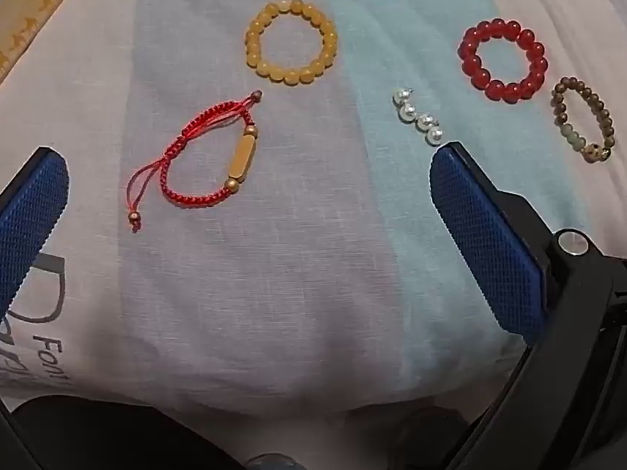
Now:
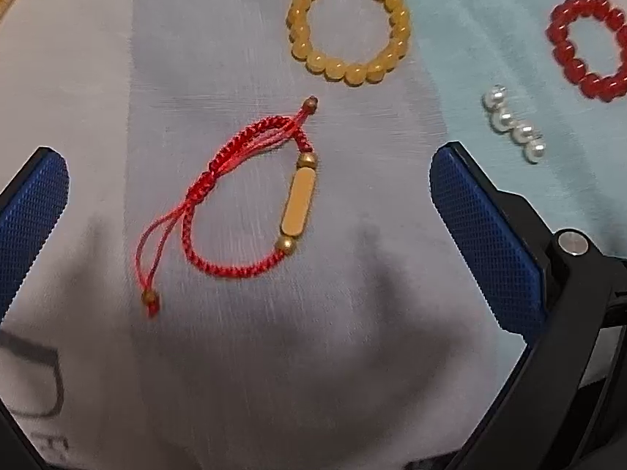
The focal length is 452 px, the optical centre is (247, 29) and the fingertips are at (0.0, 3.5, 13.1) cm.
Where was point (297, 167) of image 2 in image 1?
[242, 135]
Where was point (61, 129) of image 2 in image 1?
[76, 111]
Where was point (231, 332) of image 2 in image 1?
[189, 246]
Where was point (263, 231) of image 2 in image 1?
[216, 177]
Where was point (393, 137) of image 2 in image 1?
[318, 121]
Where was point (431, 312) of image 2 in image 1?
[338, 243]
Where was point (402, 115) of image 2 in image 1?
[326, 106]
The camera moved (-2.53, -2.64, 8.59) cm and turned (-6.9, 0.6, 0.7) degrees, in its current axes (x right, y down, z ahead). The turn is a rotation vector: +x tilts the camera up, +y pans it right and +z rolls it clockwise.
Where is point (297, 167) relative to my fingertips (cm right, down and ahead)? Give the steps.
Match in image 1: (242, 135)
Lens distortion: small
Corrected for the turn = (242, 135) rotated by (6.9, -0.6, -0.7) degrees = (238, 79)
Shift in y = 79 - 167 = -88 px
Pixels from centre = 79 - 29 = 50 px
Depth = (focal length · move down - pixels from centre · move ahead) / shift = (452 · (-2.64) - 50 · 8.59) / (-88) = (-1193.28 - 429.5) / (-88) = -1622.78 / (-88) = 18.4 cm
Right of the camera ≈ 2.1 cm
Down from the camera ≈ 5.8 cm
From the fingertips = (right, down, depth) - fingertips = (2.1, 5.8, 18.4) - (0.0, 3.5, 13.1) = (2.1, 2.3, 5.3) cm
Would the fingertips close on that exact spot? no
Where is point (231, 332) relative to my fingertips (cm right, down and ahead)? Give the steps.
Match in image 1: (189, 246)
Lens distortion: too large to triangulate
Estimated depth ≈ 14.2 cm
Right of the camera ≈ -0.6 cm
Down from the camera ≈ 11.4 cm
From the fingertips = (right, down, depth) - fingertips = (-0.6, 11.4, 14.2) - (0.0, 3.5, 13.1) = (-0.6, 7.9, 1.1) cm
Would the fingertips close on that exact spot? no
